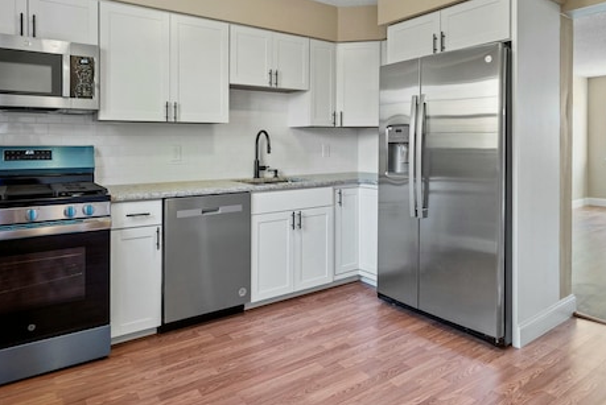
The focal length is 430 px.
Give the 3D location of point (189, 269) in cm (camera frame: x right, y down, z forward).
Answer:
(-77, 45, 290)

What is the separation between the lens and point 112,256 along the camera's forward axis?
2591mm

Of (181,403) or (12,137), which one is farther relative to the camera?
(12,137)

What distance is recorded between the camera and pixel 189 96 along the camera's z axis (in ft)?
9.99

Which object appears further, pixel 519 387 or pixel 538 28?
pixel 538 28

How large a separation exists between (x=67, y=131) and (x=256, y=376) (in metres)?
2.00

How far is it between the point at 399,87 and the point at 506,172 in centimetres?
98

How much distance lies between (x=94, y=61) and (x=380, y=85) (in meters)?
2.05

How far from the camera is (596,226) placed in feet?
21.8

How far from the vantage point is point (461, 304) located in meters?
2.95

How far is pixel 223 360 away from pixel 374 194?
1.86 metres

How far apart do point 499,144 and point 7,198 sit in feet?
9.11

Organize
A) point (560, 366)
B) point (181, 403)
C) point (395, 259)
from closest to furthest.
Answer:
point (181, 403) → point (560, 366) → point (395, 259)

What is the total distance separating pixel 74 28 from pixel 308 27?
73.1 inches

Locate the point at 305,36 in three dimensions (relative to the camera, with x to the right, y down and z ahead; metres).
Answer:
(0.02, -1.43, 3.62)

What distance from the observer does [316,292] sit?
3705mm

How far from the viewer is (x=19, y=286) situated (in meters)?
2.22

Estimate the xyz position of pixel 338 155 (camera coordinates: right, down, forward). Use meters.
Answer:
(0.36, -0.49, 4.37)

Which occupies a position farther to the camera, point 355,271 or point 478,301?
point 355,271

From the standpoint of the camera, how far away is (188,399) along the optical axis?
2180 mm

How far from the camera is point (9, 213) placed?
7.04 ft

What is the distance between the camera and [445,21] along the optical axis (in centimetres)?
296

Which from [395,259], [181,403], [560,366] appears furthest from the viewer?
[395,259]
